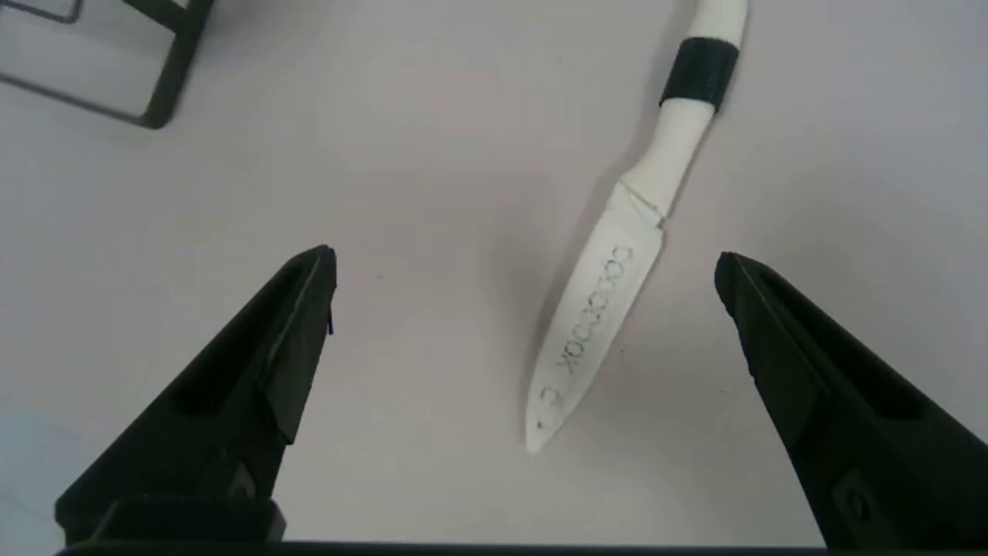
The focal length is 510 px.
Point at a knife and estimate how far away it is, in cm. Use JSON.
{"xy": [618, 286], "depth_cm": 22.6}
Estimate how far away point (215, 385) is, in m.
0.08
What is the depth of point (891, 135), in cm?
22.3
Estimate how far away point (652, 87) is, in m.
0.24
